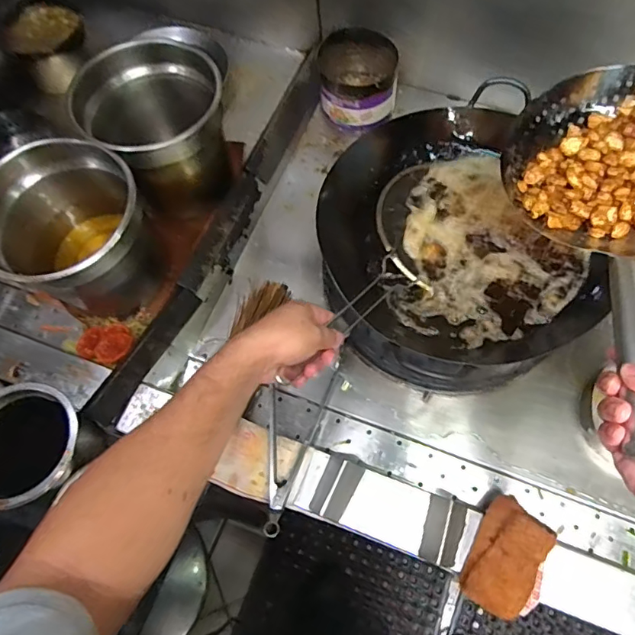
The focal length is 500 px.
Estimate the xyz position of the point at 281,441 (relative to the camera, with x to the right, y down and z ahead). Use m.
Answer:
(-0.052, 0.186, 0.750)

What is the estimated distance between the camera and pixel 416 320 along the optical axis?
0.71m

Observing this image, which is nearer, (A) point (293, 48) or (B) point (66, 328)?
(B) point (66, 328)

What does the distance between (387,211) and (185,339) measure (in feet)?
1.31

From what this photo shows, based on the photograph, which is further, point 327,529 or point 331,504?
point 327,529

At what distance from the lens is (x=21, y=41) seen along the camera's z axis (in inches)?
43.62

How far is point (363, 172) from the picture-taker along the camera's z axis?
31.14 inches

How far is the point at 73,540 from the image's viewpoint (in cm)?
37.4

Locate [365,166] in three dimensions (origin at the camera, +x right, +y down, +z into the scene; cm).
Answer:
(7.9, -24.1, 79.3)

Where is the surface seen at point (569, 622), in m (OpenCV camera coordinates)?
(0.667, 0.806, 1.259)

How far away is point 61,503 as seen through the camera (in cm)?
38.6

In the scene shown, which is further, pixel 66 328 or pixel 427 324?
pixel 66 328

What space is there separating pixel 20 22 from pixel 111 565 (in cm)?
118.8

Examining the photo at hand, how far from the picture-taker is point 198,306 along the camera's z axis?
0.88m

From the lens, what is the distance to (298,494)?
721mm

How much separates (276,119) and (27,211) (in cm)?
48.7

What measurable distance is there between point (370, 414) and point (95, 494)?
0.49 meters

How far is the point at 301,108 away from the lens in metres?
1.05

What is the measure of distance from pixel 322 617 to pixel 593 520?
88.6cm

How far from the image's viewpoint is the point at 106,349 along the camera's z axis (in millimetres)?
865

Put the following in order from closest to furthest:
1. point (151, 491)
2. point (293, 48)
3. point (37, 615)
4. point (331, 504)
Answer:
point (37, 615) < point (151, 491) < point (331, 504) < point (293, 48)

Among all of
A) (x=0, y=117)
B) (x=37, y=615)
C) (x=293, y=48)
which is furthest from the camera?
(x=293, y=48)

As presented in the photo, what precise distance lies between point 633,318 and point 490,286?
0.30 meters
